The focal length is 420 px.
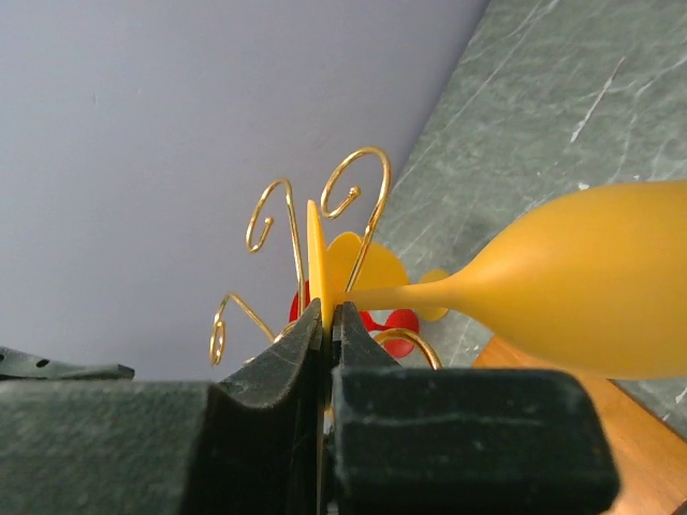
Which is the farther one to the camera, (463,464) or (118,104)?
(118,104)

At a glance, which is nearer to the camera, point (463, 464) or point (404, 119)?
point (463, 464)

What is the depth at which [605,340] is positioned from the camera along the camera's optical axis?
14.3cm

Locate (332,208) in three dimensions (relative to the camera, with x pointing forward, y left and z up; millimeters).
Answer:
(729, 33, 79)

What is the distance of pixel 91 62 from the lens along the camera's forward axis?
1.682 feet

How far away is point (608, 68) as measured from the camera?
484 mm

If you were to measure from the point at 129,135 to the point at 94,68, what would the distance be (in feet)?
0.284

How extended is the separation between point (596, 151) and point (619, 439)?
11.71 inches

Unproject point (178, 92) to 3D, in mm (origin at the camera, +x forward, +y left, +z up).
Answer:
(565, 233, 218)

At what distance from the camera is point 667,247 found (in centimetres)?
13.1

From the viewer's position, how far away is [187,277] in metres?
0.673

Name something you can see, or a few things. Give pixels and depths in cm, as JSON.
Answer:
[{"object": "bowl", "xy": [580, 279], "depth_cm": 14.1}]

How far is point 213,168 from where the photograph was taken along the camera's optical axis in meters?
0.623

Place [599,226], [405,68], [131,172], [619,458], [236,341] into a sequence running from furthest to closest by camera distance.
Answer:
[236,341] → [405,68] → [131,172] → [619,458] → [599,226]

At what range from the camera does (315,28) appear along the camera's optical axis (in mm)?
607

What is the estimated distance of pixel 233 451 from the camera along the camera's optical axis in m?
0.038

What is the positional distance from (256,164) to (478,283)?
1.790 feet

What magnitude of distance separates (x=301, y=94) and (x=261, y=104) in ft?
0.206
